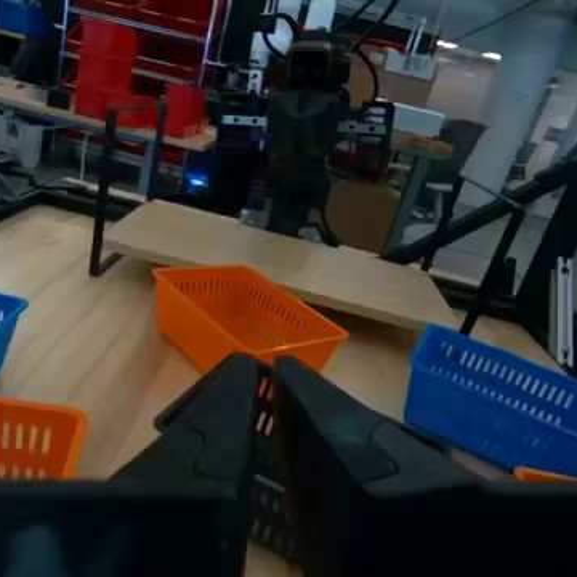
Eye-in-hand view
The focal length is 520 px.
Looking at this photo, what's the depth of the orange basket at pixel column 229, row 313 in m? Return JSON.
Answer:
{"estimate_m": 0.543}
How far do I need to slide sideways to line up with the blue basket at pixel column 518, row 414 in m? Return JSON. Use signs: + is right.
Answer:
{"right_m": 0.211}
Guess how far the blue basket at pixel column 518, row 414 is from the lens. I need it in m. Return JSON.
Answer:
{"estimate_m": 0.390}
